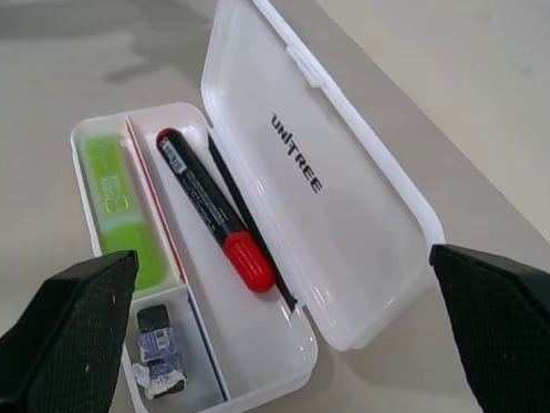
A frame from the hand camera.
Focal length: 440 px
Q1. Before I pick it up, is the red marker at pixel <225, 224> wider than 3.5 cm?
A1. No

